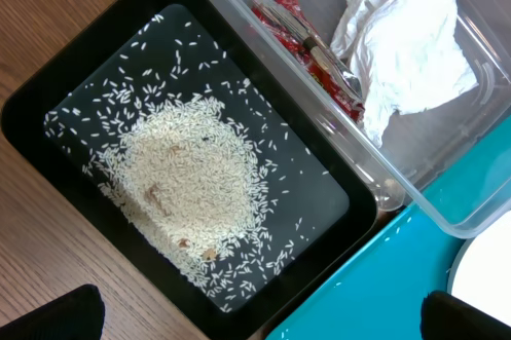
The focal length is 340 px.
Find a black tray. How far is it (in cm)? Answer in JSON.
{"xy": [68, 72], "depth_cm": 27.2}
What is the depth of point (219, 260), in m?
0.32
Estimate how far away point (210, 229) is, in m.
0.31
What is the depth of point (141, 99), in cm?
29.5
